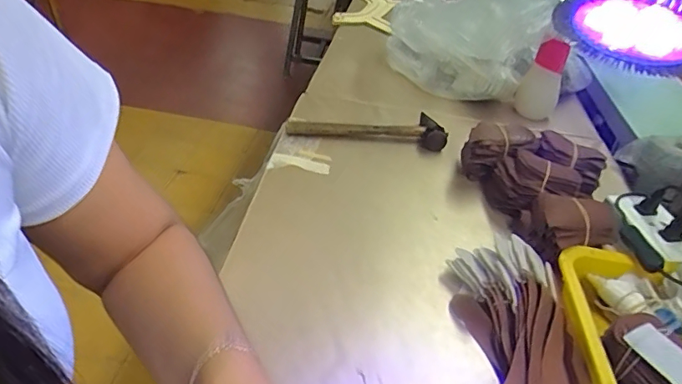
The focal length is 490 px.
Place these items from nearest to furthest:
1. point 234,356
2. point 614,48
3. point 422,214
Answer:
point 234,356 → point 614,48 → point 422,214

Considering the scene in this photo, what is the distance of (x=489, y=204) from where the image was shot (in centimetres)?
65.4

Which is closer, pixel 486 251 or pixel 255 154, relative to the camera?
pixel 486 251

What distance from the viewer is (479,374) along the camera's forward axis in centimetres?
44.8

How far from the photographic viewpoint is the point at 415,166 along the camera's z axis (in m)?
0.733

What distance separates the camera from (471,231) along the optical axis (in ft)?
1.943

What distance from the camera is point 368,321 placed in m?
0.483

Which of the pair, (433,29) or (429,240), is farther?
(433,29)

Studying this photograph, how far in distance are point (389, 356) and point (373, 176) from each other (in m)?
0.292

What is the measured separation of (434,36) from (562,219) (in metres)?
0.446

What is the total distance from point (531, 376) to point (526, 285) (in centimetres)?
9.4

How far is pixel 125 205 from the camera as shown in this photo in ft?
1.059

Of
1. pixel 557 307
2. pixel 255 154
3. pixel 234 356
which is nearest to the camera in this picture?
pixel 234 356

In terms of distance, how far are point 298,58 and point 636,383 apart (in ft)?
7.846

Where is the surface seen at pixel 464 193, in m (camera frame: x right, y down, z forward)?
(0.169, 0.002, 0.677)

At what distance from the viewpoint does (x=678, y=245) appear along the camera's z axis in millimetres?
589

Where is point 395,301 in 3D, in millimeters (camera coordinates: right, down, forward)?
(57, 114, 512)

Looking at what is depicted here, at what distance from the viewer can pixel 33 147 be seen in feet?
0.779

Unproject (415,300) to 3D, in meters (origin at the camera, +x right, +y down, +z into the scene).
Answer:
(0.078, 0.114, 0.517)

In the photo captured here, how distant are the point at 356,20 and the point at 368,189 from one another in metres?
0.702

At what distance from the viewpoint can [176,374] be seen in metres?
0.263

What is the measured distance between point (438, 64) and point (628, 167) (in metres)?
0.356
